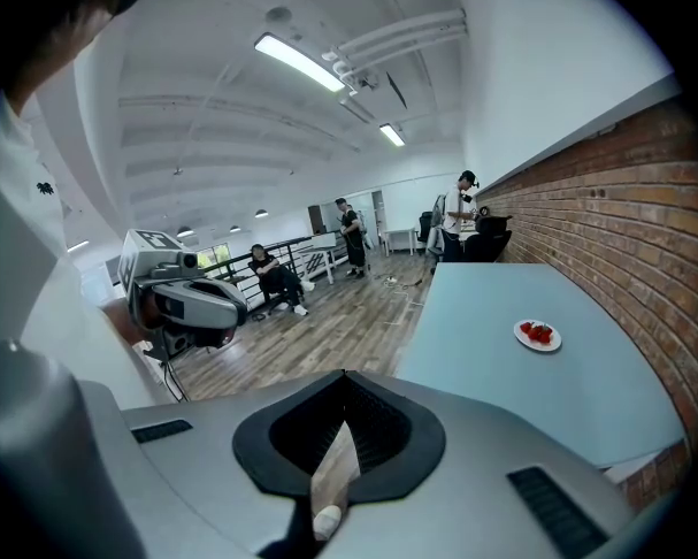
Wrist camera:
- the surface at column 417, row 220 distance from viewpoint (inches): 185.4
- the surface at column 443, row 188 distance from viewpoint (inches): 158.6
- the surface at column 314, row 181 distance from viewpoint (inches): 216.3
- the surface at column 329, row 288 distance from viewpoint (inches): 127.9
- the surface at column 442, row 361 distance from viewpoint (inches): 15.5
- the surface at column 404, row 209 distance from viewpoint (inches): 189.9
